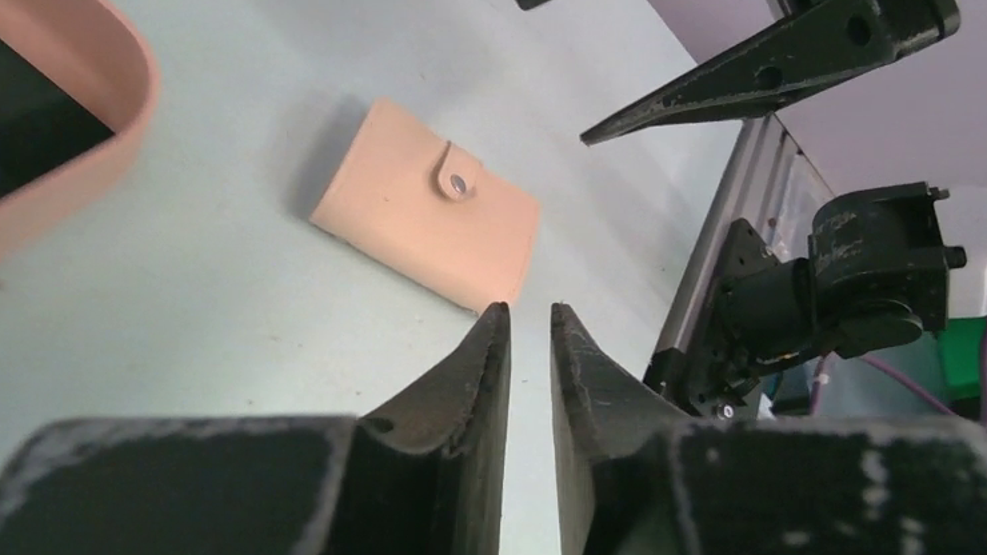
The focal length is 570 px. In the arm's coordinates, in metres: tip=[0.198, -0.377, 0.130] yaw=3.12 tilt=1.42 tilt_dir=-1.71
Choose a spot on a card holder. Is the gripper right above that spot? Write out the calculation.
Card holder: pixel (416, 204)
Spot straight below the gripper: (342, 406)
Offset right in the picture: about 0.012 m
Offset up in the picture: about 0.090 m
Picture right, in the arm's axes = (cos(yaw), sin(yaw)) = (cos(3.12), sin(3.12)) = (-1.000, 0.022)
Picture up, in the arm's axes = (-sin(yaw), cos(yaw)) = (-0.022, -1.000)
Move = offset right * picture right + offset up * picture up = 0.012 * (-1.000, 0.022) + 0.090 * (-0.022, -1.000) = (-0.014, -0.090) m
Target = tip + move = (0.198, -0.377) + (-0.014, -0.090) = (0.184, -0.467) m
Length of the move = sqrt((-0.014)^2 + (-0.090)^2) = 0.091 m
Lined up (within 0.02 m)? 0.091 >= 0.02, so no
